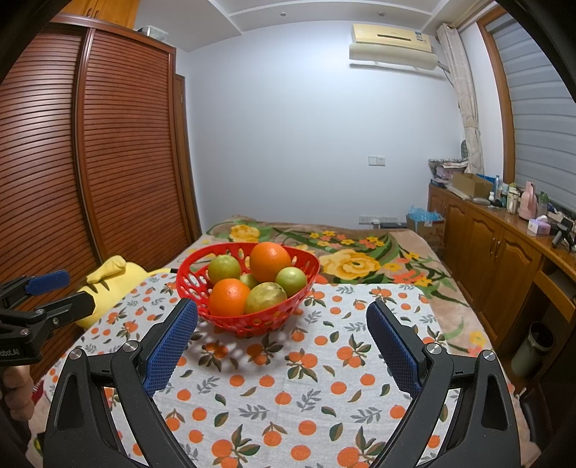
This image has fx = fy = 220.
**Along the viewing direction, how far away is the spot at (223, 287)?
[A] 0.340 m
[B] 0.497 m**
A

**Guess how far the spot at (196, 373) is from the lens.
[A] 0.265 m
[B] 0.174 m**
A

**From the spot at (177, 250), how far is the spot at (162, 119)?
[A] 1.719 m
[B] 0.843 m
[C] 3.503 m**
B

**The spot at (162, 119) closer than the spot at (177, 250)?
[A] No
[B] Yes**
B

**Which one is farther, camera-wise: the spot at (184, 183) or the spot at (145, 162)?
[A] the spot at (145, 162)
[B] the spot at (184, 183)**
B

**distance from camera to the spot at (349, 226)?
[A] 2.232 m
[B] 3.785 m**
A

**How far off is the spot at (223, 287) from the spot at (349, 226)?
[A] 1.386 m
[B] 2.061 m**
B

